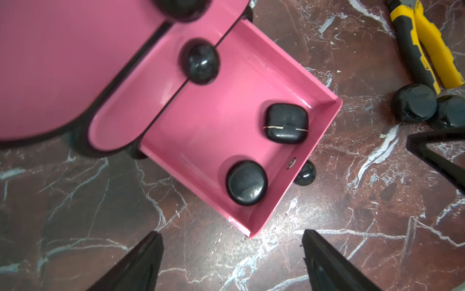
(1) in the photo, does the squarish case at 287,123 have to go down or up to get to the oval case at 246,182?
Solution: down
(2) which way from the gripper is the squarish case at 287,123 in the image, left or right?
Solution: right
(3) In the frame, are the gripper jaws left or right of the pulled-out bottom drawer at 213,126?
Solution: right
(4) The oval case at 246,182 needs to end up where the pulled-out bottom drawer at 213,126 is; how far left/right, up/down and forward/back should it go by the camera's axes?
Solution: 3.9cm left, then 6.1cm up, then 2.2cm forward
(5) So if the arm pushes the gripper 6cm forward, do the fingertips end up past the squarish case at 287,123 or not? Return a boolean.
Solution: false
